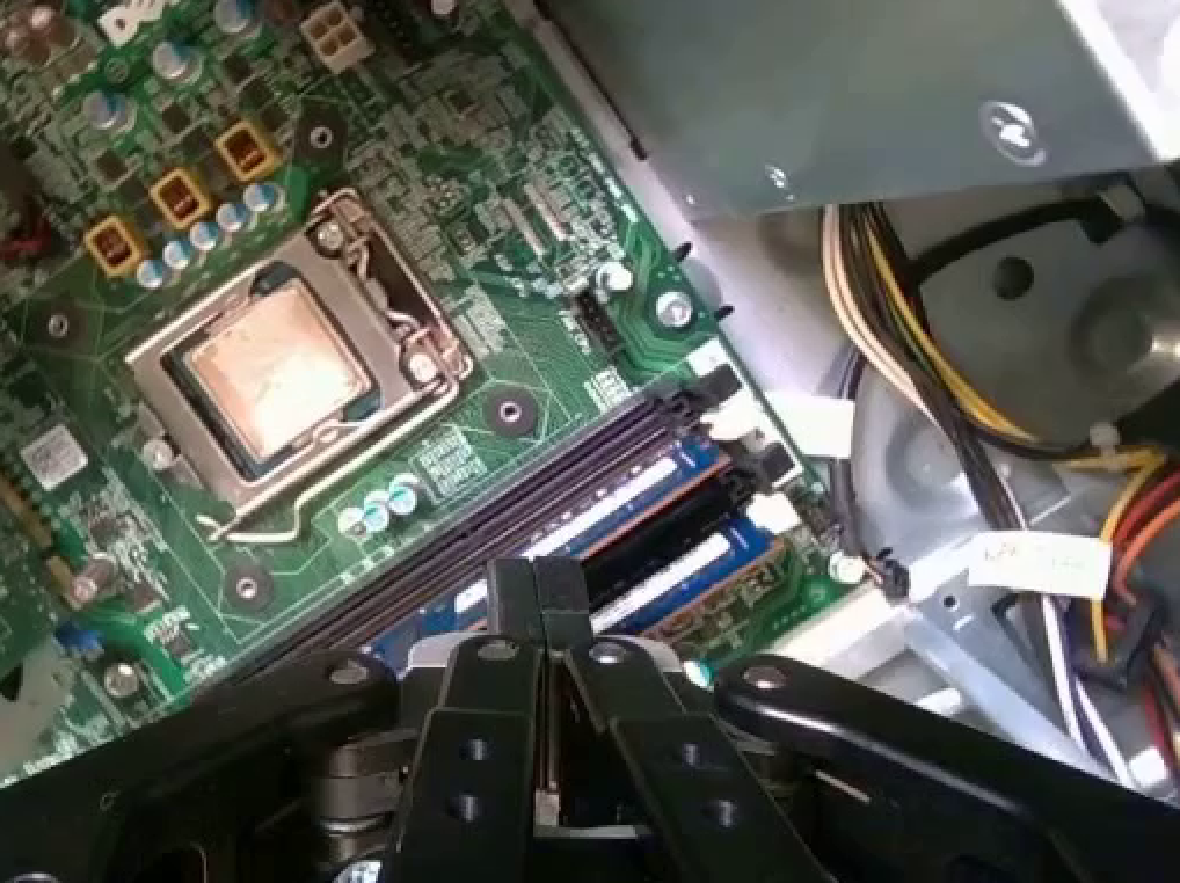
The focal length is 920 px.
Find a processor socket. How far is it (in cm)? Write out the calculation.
Pixel: (323, 351)
Endpoints: (177, 448), (416, 279)
Size in the image = √((416 - 177)² + (448 - 279)²) = 293 px
Actual size ≈ 6.7 cm
Distance from the camera = focal length × actual size / size in the image = 920 × 6.7 / 293 = 21.0 cm
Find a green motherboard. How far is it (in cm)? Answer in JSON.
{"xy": [235, 251], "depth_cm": 20.6}
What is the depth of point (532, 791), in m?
0.086
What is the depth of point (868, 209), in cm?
19.3
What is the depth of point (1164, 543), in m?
0.184
